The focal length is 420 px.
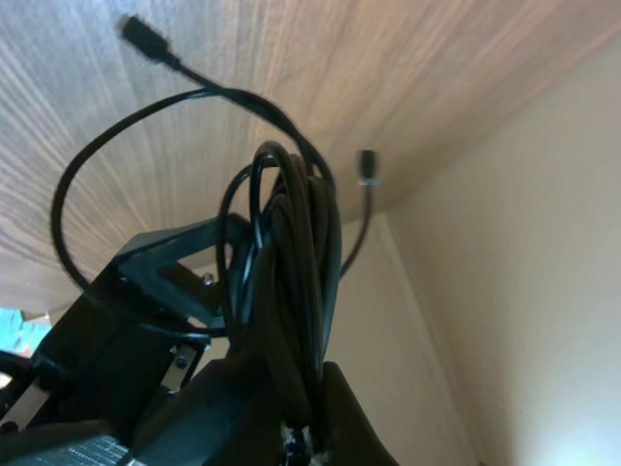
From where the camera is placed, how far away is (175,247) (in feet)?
0.570

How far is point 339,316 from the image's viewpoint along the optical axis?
0.959m

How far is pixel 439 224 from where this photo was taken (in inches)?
32.84

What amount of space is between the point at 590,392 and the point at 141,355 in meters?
0.669

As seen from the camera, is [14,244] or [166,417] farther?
[14,244]

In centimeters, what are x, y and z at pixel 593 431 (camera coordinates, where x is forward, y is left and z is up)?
(63.1, -42.7, -30.0)

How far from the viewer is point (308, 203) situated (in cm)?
10.1

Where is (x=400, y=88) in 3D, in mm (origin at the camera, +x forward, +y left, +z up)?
(383, -82, 131)

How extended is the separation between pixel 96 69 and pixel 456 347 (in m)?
0.884

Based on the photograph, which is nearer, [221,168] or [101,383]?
[101,383]

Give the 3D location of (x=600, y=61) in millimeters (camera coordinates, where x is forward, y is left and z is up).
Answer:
(458, -318, 187)

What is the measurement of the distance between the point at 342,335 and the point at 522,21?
0.739 metres

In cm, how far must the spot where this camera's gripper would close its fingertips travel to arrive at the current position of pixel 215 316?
10.9

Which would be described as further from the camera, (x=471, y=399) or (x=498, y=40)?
(x=471, y=399)

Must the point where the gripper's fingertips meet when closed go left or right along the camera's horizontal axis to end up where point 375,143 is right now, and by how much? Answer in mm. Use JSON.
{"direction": "right", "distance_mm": 81}

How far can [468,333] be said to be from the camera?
0.856m

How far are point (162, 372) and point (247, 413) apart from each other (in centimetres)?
14.5

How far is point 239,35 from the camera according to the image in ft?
0.788

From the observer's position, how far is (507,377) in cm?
78.5

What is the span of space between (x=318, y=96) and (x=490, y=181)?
1.410 ft

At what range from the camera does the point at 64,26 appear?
19.2cm

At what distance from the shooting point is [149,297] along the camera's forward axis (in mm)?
199

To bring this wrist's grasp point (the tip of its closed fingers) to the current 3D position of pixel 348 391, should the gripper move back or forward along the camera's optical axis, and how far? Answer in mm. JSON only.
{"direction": "back", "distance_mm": 18}

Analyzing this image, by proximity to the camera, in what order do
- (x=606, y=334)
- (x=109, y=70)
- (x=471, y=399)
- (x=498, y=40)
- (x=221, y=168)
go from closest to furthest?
1. (x=109, y=70)
2. (x=498, y=40)
3. (x=221, y=168)
4. (x=606, y=334)
5. (x=471, y=399)

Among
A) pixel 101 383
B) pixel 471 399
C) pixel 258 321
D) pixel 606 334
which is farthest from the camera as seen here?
pixel 471 399

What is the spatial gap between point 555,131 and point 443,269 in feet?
1.304

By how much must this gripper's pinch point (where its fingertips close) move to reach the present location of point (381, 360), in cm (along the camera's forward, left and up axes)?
(85.7, -16.2, -25.6)
